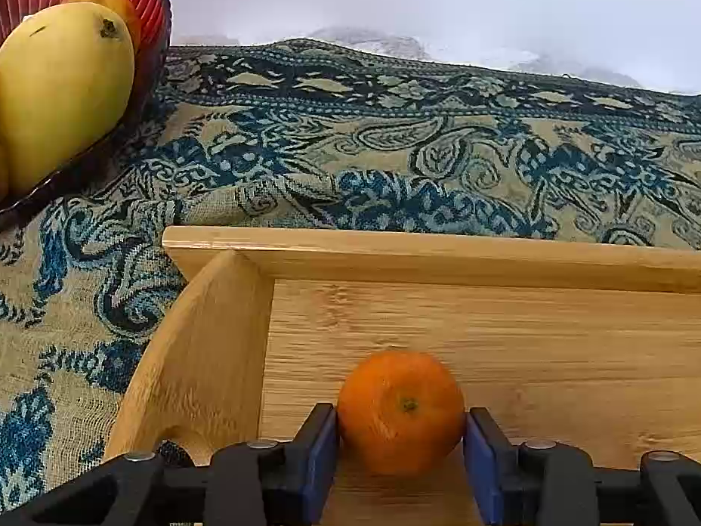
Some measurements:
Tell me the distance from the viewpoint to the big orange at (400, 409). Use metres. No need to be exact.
Around 0.14 m.

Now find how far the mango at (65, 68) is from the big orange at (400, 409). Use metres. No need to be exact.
Around 0.21 m.

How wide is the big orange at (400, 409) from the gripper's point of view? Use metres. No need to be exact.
Around 0.03 m.

